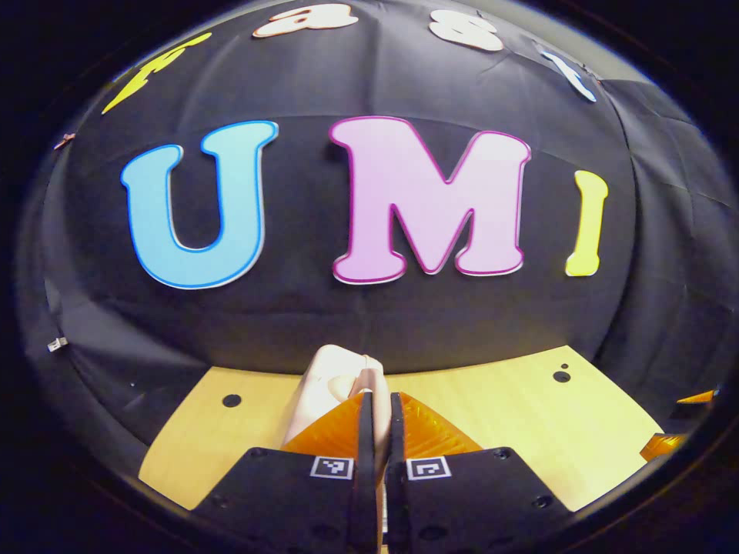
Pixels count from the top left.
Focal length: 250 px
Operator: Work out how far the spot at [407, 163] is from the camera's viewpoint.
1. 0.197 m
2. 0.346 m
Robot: 2. 0.346 m
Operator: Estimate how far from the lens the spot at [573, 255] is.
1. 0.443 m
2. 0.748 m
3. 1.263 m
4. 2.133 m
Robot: 1. 0.443 m
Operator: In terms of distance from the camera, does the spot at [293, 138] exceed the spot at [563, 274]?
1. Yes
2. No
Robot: 2. No
